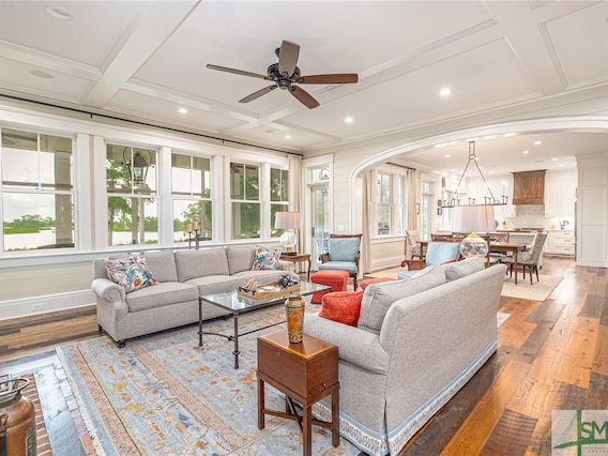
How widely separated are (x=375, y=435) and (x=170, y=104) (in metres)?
4.84

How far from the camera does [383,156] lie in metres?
6.02

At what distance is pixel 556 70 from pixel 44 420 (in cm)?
555

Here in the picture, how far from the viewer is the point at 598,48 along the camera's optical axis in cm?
301

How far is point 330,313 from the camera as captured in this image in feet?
6.67

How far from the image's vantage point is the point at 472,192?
40.1 feet

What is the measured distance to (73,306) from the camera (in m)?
4.75

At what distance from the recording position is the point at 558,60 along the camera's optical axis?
3.22 meters

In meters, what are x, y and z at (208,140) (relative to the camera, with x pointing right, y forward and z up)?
(-1.82, 6.12, 1.67)

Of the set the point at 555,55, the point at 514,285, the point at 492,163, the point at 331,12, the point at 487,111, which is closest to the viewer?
the point at 331,12

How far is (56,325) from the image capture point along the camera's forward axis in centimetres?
399

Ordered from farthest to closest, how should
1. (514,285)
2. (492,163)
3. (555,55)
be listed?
(492,163)
(514,285)
(555,55)

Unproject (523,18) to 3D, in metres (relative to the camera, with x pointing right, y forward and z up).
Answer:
(1.83, 2.52, 1.74)

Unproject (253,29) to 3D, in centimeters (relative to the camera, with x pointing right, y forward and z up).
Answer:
(-45, 285, 179)

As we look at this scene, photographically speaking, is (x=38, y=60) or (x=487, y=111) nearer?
(x=38, y=60)

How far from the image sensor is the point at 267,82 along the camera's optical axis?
3939mm

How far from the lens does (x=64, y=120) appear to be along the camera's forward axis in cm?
464

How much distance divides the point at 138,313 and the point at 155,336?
37 cm

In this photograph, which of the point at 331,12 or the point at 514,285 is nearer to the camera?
the point at 331,12

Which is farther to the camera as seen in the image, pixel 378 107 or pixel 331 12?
pixel 378 107

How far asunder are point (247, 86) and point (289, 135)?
7.61ft

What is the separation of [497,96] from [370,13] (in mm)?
2697

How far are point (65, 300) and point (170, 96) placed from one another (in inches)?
128
